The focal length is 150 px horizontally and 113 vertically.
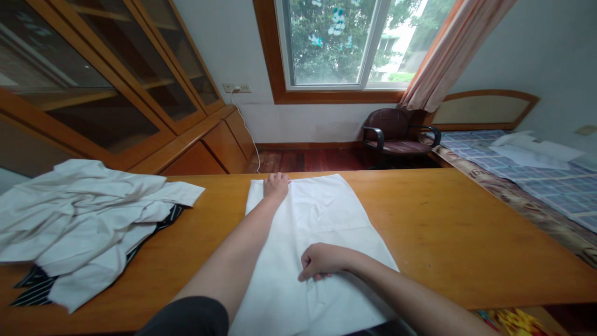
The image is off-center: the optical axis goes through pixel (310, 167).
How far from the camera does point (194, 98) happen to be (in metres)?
1.013

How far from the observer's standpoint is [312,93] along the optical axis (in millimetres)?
1412

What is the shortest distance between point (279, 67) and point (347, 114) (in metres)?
0.834

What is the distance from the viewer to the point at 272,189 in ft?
1.566

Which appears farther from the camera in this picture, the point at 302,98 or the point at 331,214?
the point at 302,98

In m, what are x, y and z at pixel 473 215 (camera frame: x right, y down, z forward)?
(0.513, 0.199, 0.458)

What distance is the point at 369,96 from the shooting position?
4.788 feet

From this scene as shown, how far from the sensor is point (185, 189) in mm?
491

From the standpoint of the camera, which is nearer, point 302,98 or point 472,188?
point 472,188

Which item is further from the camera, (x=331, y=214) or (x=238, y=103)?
(x=238, y=103)

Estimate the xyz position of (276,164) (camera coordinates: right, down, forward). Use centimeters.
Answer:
(-39.6, -5.5, 170.5)

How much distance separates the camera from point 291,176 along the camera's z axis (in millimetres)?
588

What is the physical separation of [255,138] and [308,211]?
1.578 meters

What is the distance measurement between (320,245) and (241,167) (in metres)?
1.364

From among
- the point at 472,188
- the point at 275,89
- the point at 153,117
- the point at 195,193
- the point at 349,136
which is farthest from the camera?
the point at 349,136

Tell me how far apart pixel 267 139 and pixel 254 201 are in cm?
144.4

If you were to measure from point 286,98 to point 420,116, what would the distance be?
1.396 meters

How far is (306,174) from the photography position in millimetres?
604

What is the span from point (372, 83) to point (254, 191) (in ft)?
5.446

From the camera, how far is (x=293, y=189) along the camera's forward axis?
1.743 ft

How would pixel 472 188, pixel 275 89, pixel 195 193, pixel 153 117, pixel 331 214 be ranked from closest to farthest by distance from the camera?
pixel 331 214
pixel 195 193
pixel 472 188
pixel 153 117
pixel 275 89

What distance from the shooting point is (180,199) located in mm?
459

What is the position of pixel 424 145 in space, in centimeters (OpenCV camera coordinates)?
(111.3, -28.9, 142.5)
